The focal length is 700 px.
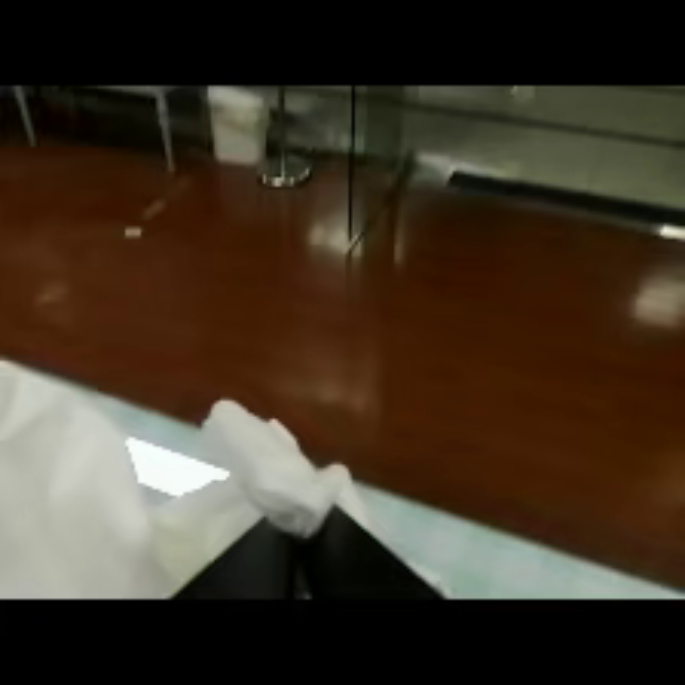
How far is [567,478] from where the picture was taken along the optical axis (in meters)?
0.805

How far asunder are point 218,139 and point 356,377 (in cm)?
81.5

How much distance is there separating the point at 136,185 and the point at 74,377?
1.934 ft

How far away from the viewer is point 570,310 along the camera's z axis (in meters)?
1.059

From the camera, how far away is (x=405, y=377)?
0.950m

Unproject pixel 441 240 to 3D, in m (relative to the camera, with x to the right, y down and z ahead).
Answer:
(0.253, -0.246, 1.226)

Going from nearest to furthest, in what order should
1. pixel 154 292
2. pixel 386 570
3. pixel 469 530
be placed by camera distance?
1. pixel 386 570
2. pixel 469 530
3. pixel 154 292

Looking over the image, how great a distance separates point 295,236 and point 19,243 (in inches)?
19.54

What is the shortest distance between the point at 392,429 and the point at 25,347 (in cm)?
55.3

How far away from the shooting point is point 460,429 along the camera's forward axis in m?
0.873

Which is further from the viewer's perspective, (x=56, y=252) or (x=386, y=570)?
(x=56, y=252)

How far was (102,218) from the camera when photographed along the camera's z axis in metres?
1.320

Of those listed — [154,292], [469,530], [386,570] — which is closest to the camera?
[386,570]

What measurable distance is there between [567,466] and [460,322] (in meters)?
0.299

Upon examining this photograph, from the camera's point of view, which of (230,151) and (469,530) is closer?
(469,530)

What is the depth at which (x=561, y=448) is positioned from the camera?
842 mm

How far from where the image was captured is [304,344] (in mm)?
1011

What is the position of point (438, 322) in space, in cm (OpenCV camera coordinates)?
(21.0, -8.6, 104.2)

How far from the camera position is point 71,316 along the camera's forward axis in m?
1.084

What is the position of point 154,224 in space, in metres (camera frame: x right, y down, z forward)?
(-0.264, -0.288, 1.293)

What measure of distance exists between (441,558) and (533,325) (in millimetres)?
447

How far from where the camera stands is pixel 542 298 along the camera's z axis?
42.76 inches
